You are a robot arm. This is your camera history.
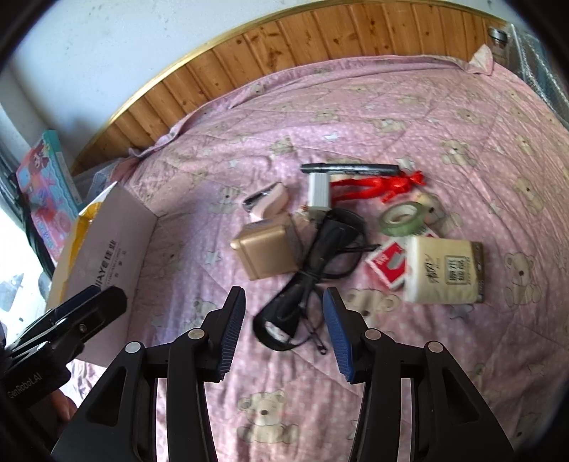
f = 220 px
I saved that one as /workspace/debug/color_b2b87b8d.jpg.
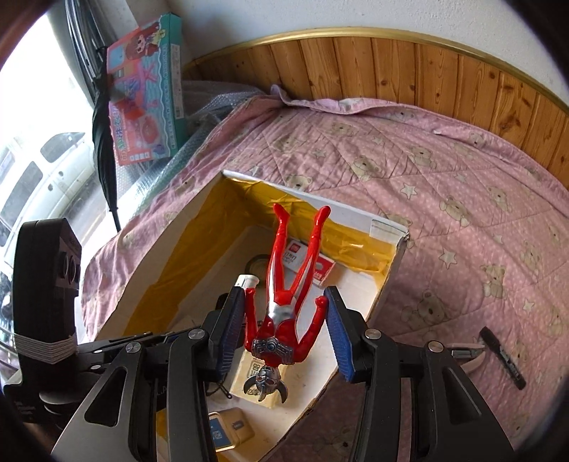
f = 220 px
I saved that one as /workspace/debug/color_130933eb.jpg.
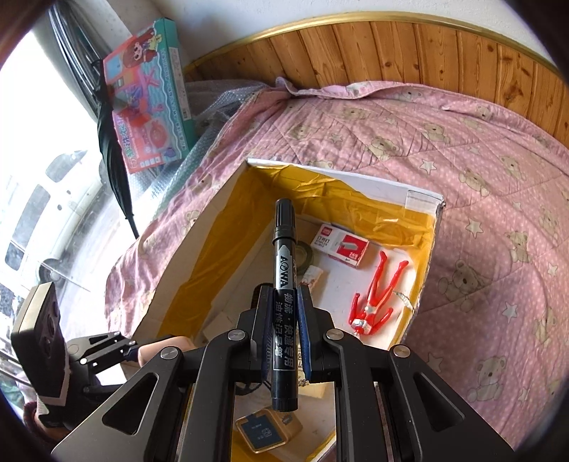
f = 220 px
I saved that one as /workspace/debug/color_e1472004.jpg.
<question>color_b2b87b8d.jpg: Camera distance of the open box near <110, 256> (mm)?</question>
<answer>272 mm</answer>
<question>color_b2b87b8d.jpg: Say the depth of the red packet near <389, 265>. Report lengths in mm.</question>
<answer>177 mm</answer>
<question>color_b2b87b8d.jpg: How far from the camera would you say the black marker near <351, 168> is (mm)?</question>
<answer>251 mm</answer>
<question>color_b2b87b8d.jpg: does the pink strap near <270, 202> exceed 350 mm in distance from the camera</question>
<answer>no</answer>
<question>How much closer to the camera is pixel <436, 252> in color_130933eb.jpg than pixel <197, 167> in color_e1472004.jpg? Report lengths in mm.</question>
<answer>283 mm</answer>
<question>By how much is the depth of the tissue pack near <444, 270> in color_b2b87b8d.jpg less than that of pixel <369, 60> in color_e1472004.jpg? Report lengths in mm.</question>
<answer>215 mm</answer>
